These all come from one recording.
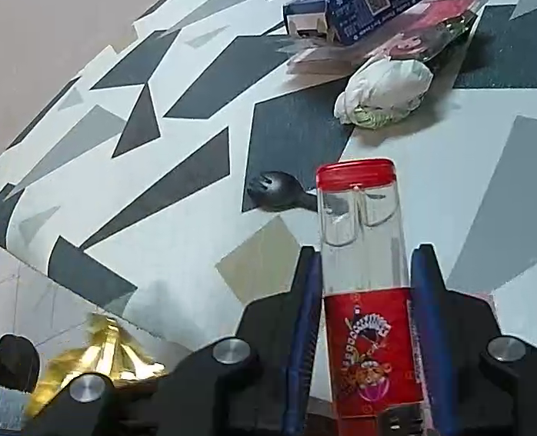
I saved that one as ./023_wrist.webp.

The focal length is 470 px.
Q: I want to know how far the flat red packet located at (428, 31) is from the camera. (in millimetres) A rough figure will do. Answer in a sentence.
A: The distance from the camera to the flat red packet located at (428, 31) is 311 millimeters.
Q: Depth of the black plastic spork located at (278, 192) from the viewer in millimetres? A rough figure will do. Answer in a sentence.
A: Measured from the camera, the black plastic spork located at (278, 192) is 298 millimeters away.
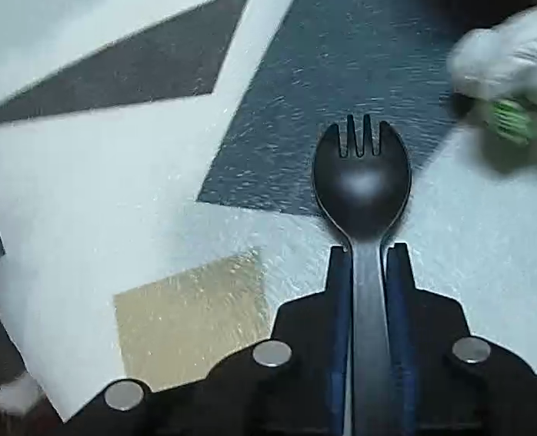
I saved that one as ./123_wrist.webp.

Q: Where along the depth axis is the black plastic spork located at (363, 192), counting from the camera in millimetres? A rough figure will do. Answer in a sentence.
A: The camera's distance to the black plastic spork located at (363, 192) comes out to 136 millimeters.
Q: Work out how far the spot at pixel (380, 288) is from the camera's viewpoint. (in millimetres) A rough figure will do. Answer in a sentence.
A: As far as I can tell, the spot at pixel (380, 288) is 124 millimeters from the camera.
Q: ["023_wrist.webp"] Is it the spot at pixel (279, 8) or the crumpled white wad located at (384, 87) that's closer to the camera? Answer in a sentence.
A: Out of the spot at pixel (279, 8) and the crumpled white wad located at (384, 87), closest to the camera is the crumpled white wad located at (384, 87).
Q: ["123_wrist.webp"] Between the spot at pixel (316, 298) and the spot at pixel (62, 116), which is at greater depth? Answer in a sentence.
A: Out of the spot at pixel (316, 298) and the spot at pixel (62, 116), the one further from the camera is the spot at pixel (62, 116).
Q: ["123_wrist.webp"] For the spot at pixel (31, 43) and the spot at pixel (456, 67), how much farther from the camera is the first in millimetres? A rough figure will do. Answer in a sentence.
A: Taking the spot at pixel (456, 67) as the reference, the spot at pixel (31, 43) is farther away by 81 millimeters.
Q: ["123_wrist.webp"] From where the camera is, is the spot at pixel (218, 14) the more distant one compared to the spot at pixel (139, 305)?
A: Yes.
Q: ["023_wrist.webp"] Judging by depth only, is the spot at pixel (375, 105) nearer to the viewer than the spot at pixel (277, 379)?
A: No.
